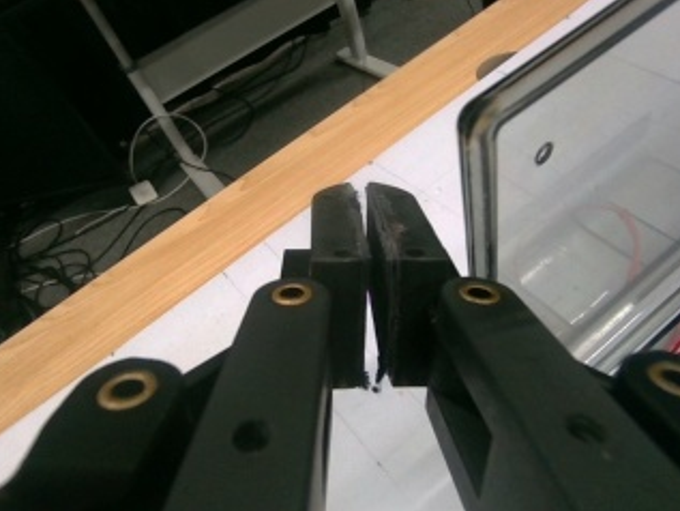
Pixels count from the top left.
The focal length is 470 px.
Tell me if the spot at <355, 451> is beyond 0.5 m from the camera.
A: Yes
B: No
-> B
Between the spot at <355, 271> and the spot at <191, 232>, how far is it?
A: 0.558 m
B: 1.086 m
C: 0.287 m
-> C
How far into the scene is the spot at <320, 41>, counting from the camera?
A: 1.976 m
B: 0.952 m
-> A
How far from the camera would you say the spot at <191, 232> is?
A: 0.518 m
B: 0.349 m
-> B
